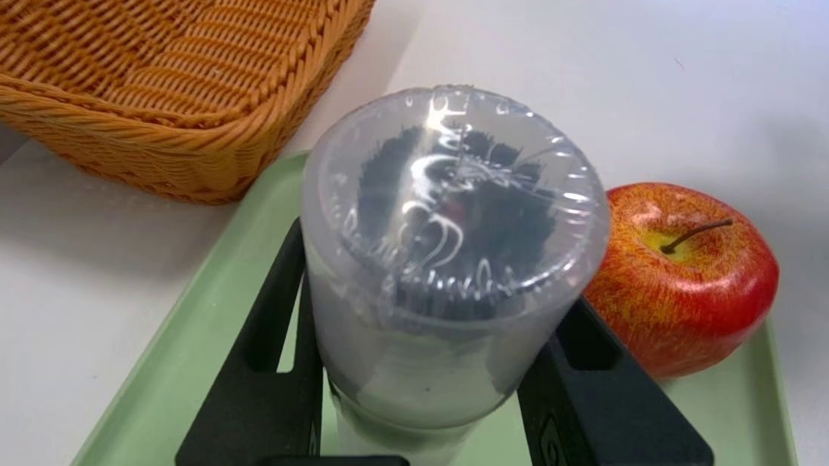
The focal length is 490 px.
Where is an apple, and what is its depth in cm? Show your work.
Location: (683, 287)
Endpoints: (611, 189), (738, 345)
Size in the image = √((738 − 611)² + (345 − 189)²) = 201 px
Physical size ≈ 7.2 cm
Distance = focal length × physical size / size in the image = 490 × 7.2 / 201 = 17.6 cm
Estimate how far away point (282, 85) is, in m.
0.212
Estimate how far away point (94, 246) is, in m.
0.264
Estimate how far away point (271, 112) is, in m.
0.204
